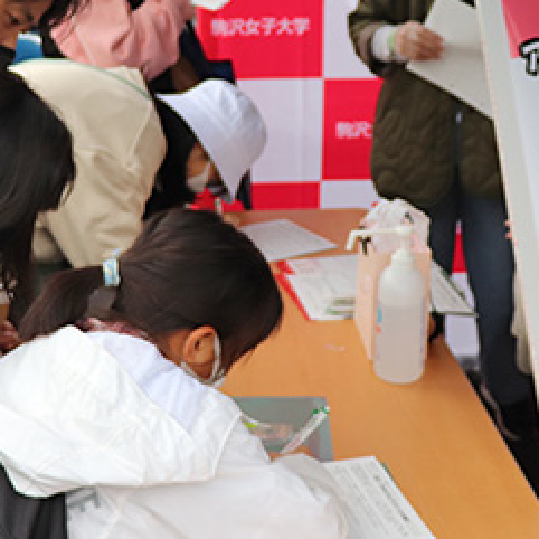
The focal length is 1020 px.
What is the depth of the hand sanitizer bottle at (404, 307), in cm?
153.0
